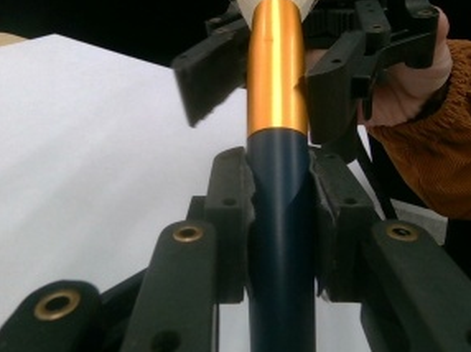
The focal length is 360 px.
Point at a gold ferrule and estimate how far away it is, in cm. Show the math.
Position in the image: (275, 84)
Opposite edges: (249, 64), (303, 64)
Size in the image = 303 - 249 = 54 px
True size ≈ 1.4 cm
Distance from the camera = focal length × true size / size in the image = 360 × 1.4 / 54 = 9.3 cm
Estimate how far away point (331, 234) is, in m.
0.070
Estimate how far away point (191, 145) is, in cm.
35.9
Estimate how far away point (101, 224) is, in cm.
24.1
